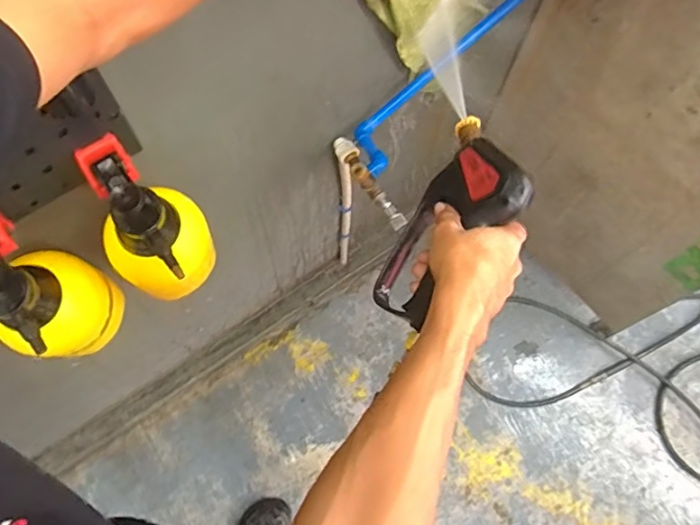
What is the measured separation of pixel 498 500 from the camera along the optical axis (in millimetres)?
1466

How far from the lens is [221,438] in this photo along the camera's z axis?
1456 mm

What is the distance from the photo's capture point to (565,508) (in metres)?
1.47

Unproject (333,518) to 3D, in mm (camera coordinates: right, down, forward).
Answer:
(-12, 161, 351)

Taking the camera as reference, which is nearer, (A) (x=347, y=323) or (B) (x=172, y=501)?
(B) (x=172, y=501)

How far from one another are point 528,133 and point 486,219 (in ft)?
2.90

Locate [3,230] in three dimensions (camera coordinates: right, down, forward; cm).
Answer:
(-37.9, -3.5, 56.0)

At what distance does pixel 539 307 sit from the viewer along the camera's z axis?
164.8cm

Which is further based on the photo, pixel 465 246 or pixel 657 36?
pixel 657 36

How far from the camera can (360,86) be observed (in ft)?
2.88

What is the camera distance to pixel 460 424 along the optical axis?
151.3cm

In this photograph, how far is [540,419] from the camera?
60.44 inches

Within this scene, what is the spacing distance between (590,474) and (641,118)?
0.95 metres

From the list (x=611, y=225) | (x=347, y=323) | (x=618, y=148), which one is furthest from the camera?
(x=347, y=323)

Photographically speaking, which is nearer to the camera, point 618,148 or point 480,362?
point 618,148

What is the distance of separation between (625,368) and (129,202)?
1.50m

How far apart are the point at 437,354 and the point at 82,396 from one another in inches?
43.11

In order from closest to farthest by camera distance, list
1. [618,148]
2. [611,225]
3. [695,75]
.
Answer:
[695,75], [618,148], [611,225]

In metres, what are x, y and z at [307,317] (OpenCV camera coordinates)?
(-0.128, 0.160, 1.575)

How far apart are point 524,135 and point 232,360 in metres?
0.96

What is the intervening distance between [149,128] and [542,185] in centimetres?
99.6

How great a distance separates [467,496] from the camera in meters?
1.46

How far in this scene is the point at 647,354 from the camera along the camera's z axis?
1611 mm
